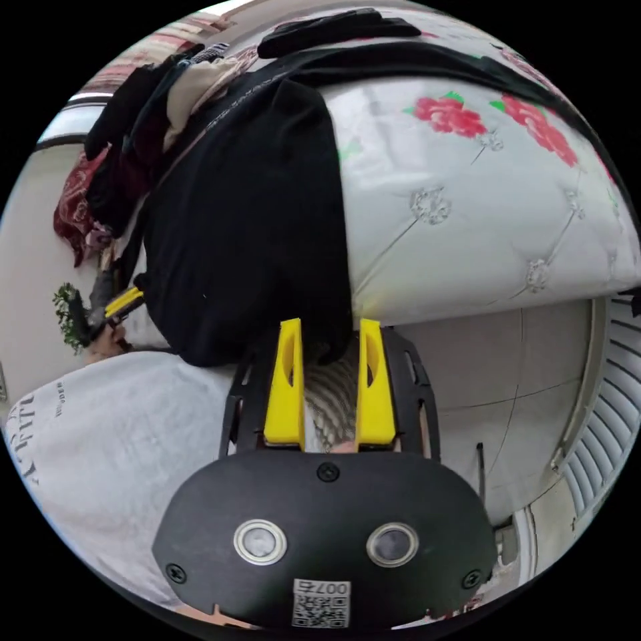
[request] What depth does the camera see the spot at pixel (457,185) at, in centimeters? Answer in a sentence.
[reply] The spot at pixel (457,185) lies at roughly 12.8 centimeters from the camera.
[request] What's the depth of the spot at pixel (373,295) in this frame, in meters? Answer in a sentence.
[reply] The camera sees the spot at pixel (373,295) at a depth of 0.192 meters.
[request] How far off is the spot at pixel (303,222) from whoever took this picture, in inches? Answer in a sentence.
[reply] From the lens, the spot at pixel (303,222) is about 7.3 inches away.
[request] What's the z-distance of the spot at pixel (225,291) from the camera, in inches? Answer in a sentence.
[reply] From the lens, the spot at pixel (225,291) is about 9.0 inches away.
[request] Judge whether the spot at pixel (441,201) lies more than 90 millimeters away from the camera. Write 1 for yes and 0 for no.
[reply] 1
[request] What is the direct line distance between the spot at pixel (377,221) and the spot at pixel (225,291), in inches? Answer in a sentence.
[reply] The distance separating the spot at pixel (377,221) and the spot at pixel (225,291) is roughly 8.0 inches.
